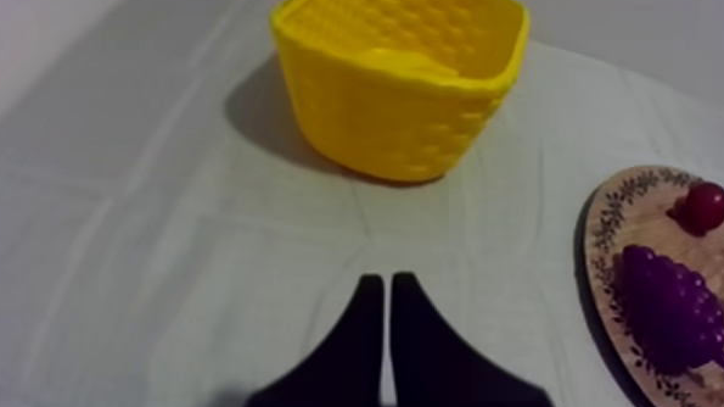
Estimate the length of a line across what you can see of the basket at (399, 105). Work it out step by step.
Actual size ~ 17.6 cm
Opposite edges: (284, 77), (516, 77)
Apparent size = 516 - 284 = 232 px
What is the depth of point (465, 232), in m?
0.367
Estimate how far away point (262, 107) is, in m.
0.438
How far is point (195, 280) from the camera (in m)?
0.296
